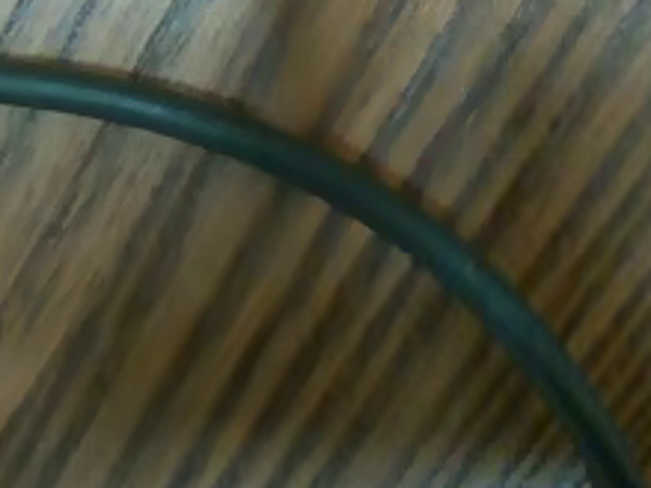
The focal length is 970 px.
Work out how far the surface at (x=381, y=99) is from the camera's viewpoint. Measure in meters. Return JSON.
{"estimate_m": 0.086}
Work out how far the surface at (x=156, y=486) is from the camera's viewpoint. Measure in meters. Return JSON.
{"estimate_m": 0.100}
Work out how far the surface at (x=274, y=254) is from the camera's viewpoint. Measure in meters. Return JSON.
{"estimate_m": 0.091}
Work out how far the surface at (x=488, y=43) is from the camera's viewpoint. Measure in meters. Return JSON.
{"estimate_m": 0.084}
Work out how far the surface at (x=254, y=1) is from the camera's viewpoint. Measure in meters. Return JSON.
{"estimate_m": 0.083}
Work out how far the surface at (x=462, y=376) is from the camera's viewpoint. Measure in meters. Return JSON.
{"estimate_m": 0.094}
